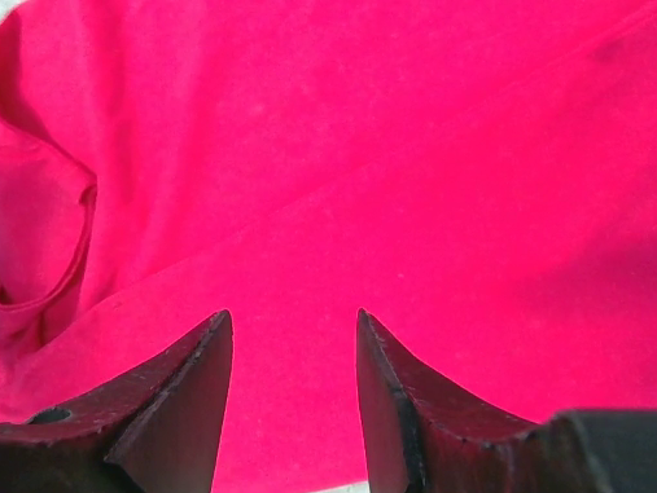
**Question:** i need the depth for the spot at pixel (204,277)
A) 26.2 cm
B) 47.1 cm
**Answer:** A

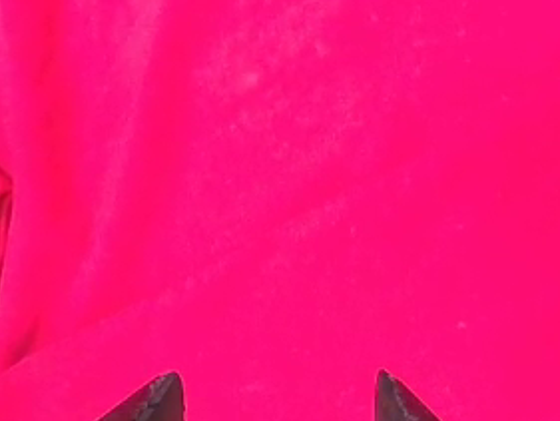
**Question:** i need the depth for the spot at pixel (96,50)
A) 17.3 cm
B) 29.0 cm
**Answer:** B

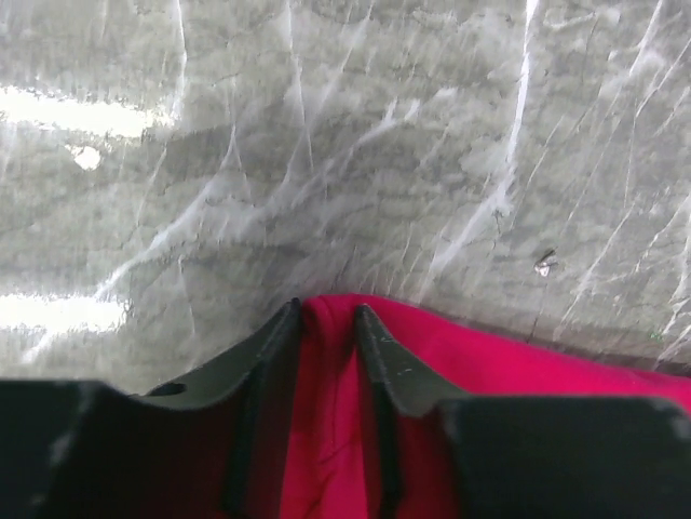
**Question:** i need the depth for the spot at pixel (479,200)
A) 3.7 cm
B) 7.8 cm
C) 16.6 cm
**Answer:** C

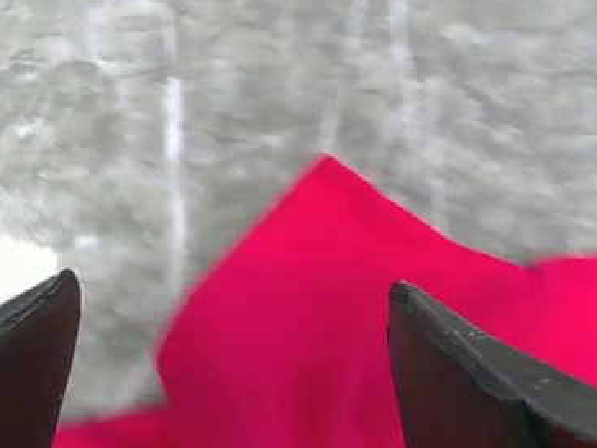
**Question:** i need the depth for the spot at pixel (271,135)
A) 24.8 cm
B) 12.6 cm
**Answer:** A

